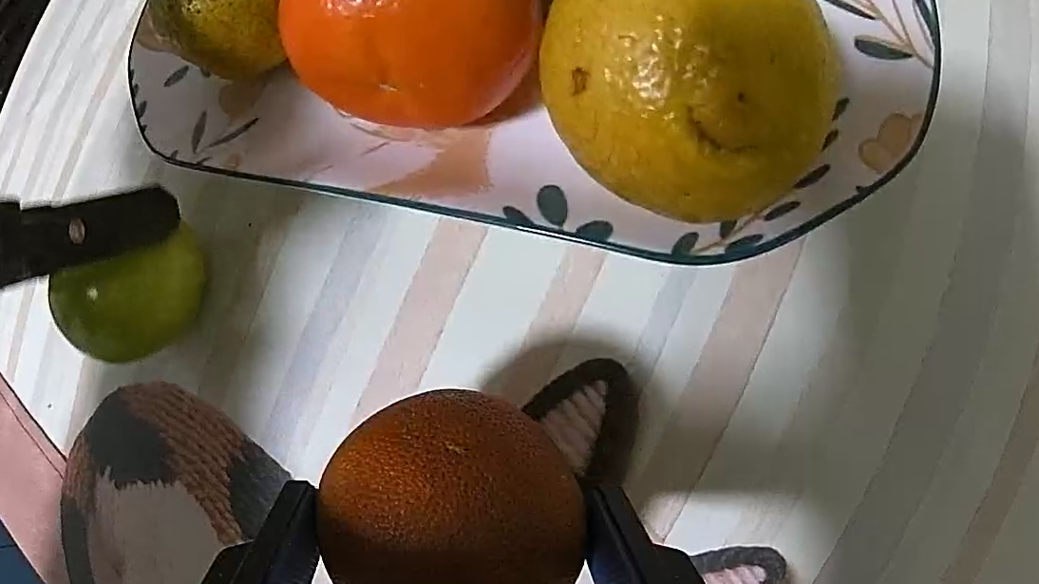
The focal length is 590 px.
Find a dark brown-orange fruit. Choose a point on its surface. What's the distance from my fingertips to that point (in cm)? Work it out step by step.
Where the fingertips would meet: at (455, 507), depth ≈ 12.9 cm
Dark brown-orange fruit: at (453, 531), depth ≈ 9.3 cm
Ahead = object depth - fingertip depth = 9.3 - 12.9 = -3.6 cm
Right of the fingertips ≈ -0.1 cm
Down from the fingertips ≈ -0.6 cm
Total distance = sqrt(ahead^2 + right^2 + down^2) = sqrt((-3.6)^2 + (-0.1)^2 + (-0.6)^2) = 3.7 cm
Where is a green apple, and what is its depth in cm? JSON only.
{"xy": [128, 298], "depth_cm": 16.4}
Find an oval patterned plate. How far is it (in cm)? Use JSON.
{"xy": [883, 13], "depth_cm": 10.3}
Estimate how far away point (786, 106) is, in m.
0.083
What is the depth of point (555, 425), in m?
0.153
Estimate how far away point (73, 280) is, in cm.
15.8
